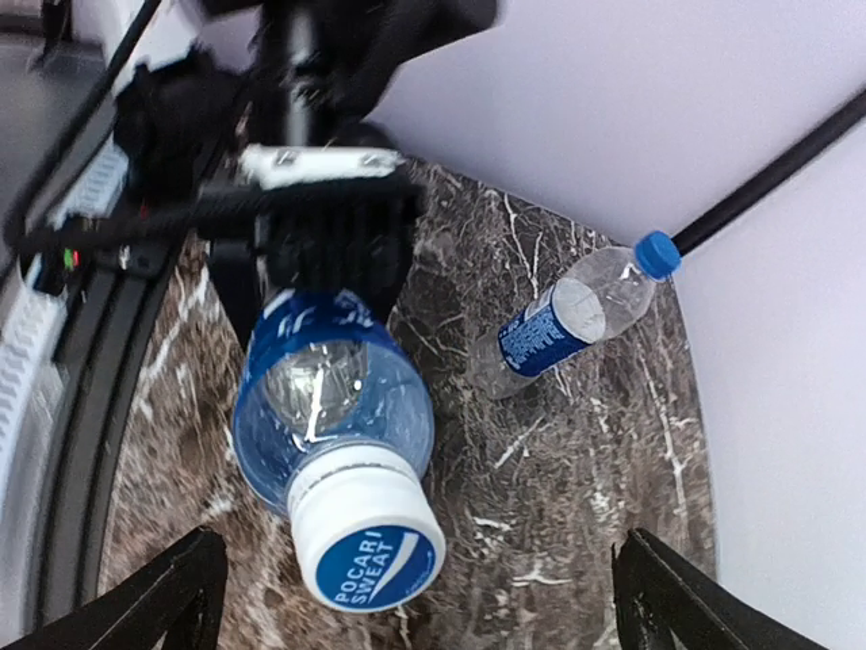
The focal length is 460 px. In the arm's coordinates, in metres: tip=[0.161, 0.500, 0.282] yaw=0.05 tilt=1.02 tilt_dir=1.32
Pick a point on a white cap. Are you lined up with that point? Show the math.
White cap: at (368, 538)
Where the gripper would land if lowered straight down: (421, 561)
Error right in the picture ≈ -0.018 m
Error up in the picture ≈ 0.005 m
Picture right, in the arm's axes = (cos(yaw), sin(yaw)) = (cos(0.05), sin(0.05)) = (0.999, 0.050)
Picture up, in the arm's axes = (-sin(yaw), cos(yaw)) = (-0.050, 0.999)
Move = error right * picture right + error up * picture up = -0.018 * (0.999, 0.050) + 0.005 * (-0.050, 0.999) = (-0.018, 0.004) m
Target = tip + move = (0.161, 0.500) + (-0.018, 0.004) = (0.143, 0.504) m
Length of the move = sqrt((-0.018)^2 + 0.004^2) = 0.018 m
Lined up (within 0.02 m)? 0.018 < 0.02, so yes
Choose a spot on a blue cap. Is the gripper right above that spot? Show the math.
Blue cap: at (656, 253)
Where the gripper would land if lowered straight down: (421, 561)
Error right in the picture ≈ 0.180 m
Error up in the picture ≈ 0.169 m
Picture right, in the arm's axes = (cos(yaw), sin(yaw)) = (cos(0.05), sin(0.05)) = (0.999, 0.050)
Picture up, in the arm's axes = (-sin(yaw), cos(yaw)) = (-0.050, 0.999)
Move = error right * picture right + error up * picture up = 0.180 * (0.999, 0.050) + 0.169 * (-0.050, 0.999) = (0.171, 0.178) m
Target = tip + move = (0.161, 0.500) + (0.171, 0.178) = (0.332, 0.678) m
Length of the move = sqrt(0.171^2 + 0.178^2) = 0.247 m
Lined up (within 0.02 m)? 0.247 >= 0.02, so no
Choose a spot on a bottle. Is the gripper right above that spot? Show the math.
Bottle: at (602, 294)
Where the gripper would land if lowered straight down: (421, 561)
Error right in the picture ≈ 0.178 m
Error up in the picture ≈ 0.166 m
Picture right, in the arm's axes = (cos(yaw), sin(yaw)) = (cos(0.05), sin(0.05)) = (0.999, 0.050)
Picture up, in the arm's axes = (-sin(yaw), cos(yaw)) = (-0.050, 0.999)
Move = error right * picture right + error up * picture up = 0.178 * (0.999, 0.050) + 0.166 * (-0.050, 0.999) = (0.170, 0.175) m
Target = tip + move = (0.161, 0.500) + (0.170, 0.175) = (0.331, 0.675) m
Length of the move = sqrt(0.170^2 + 0.175^2) = 0.244 m
Lined up (within 0.02 m)? 0.244 >= 0.02, so no
